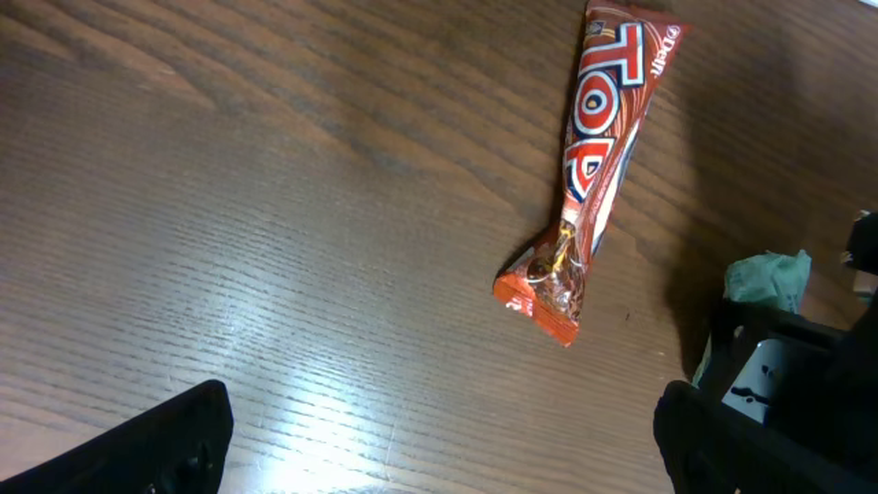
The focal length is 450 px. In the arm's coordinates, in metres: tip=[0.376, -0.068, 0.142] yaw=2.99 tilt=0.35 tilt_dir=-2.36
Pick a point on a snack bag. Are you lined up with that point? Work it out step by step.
Snack bag: at (633, 34)
Spot straight below the gripper: (380, 261)
Error right in the picture ~ 0.120 m
Error up in the picture ~ 0.115 m
Picture right, in the arm's axes = (cos(yaw), sin(yaw)) = (cos(2.99), sin(2.99)) = (-0.989, 0.151)
Picture up, in the arm's axes = (-sin(yaw), cos(yaw)) = (-0.151, -0.989)
Move = error right * picture right + error up * picture up = 0.120 * (-0.989, 0.151) + 0.115 * (-0.151, -0.989) = (-0.136, -0.096) m
New position = tip + move = (0.376, -0.068) + (-0.136, -0.096) = (0.240, -0.164) m
Length of the move = sqrt((-0.136)**2 + (-0.096)**2) = 0.166 m
Lined up (within 0.02 m)? 0.166 >= 0.02, so no
